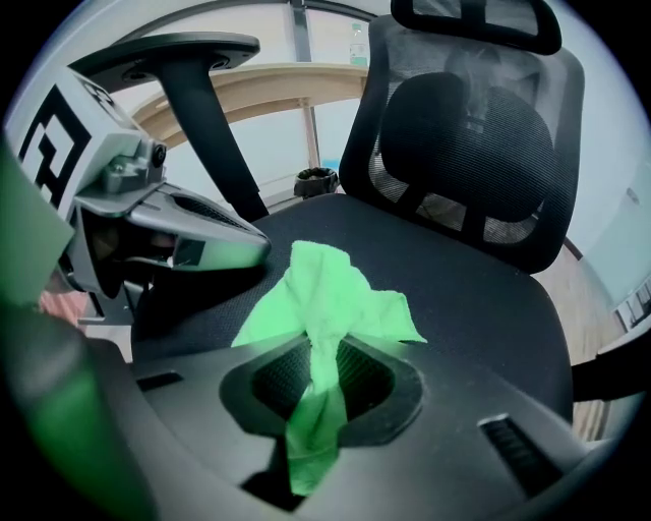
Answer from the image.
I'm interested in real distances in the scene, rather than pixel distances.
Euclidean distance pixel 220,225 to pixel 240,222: 0.030 m.
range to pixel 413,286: 0.151 m.
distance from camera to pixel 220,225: 0.093 m.
